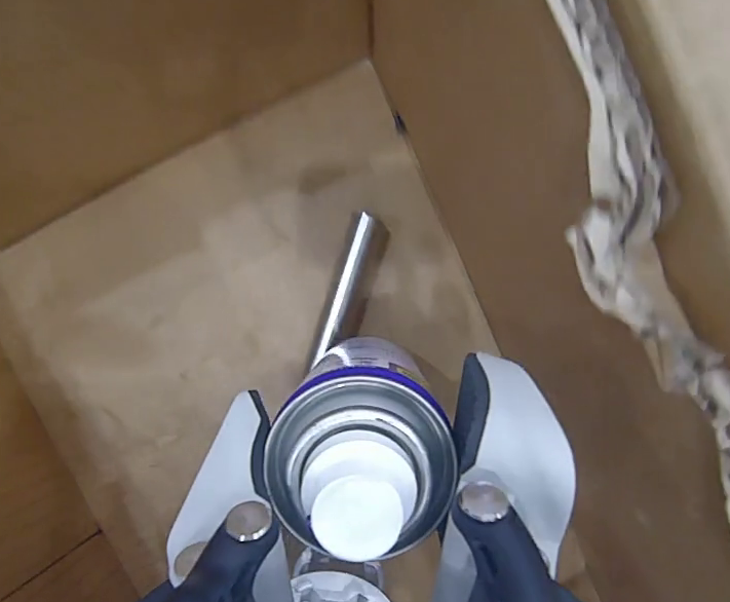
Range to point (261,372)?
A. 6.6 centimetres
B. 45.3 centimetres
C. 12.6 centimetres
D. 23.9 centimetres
D
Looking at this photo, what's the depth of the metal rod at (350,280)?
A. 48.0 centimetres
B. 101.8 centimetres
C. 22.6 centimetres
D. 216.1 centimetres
C
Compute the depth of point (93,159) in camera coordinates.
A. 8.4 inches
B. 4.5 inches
A
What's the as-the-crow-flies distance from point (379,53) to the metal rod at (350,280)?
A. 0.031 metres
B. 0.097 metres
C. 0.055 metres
B
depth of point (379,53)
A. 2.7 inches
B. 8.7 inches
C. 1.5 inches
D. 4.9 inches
B
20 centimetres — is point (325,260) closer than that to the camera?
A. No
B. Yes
A
